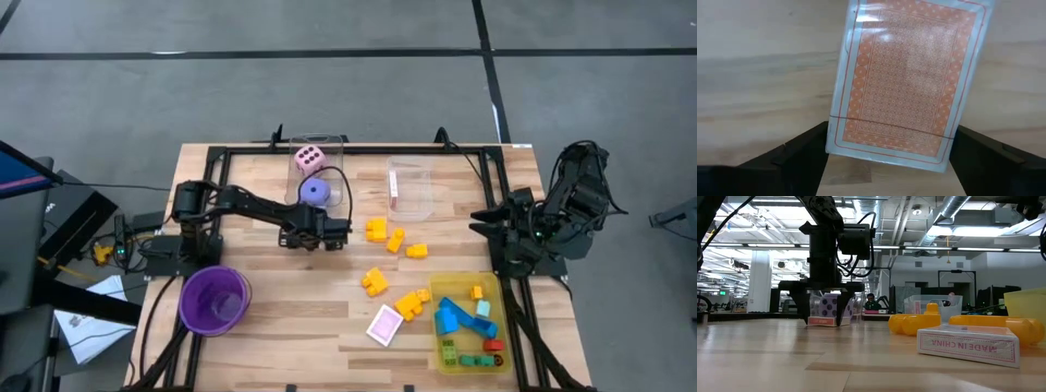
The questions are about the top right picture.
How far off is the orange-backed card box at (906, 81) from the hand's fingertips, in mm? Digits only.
37
